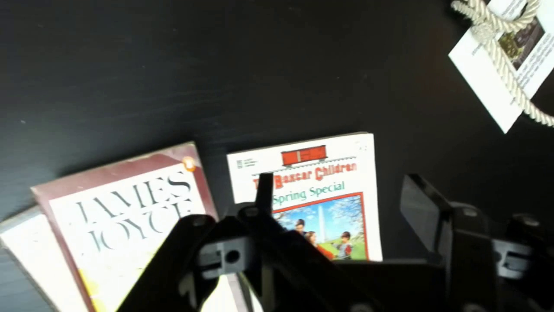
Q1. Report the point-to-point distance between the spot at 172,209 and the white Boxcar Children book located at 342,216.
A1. around 157 millimeters

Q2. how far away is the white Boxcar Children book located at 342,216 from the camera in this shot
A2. around 305 millimeters

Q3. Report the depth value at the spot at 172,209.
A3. around 234 millimeters

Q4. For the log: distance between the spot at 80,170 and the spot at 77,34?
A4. around 99 millimeters

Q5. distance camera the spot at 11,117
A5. around 221 millimeters

